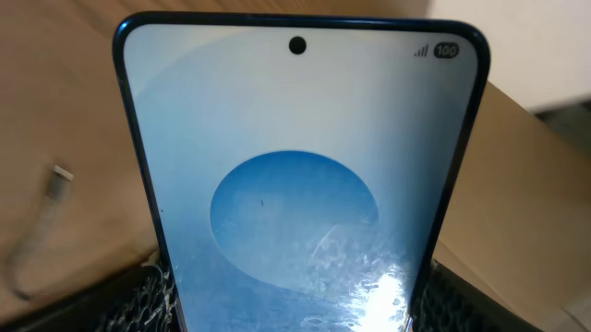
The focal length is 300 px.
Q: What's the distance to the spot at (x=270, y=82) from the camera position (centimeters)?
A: 6.2 centimeters
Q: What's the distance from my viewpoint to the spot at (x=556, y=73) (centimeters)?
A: 56.8 centimeters
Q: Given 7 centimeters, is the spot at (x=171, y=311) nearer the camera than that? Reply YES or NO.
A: NO
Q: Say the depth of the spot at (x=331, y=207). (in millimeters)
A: 76 millimeters
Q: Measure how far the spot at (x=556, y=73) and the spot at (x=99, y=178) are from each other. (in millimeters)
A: 763 millimeters
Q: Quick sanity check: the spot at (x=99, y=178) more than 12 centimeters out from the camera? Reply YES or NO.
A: YES
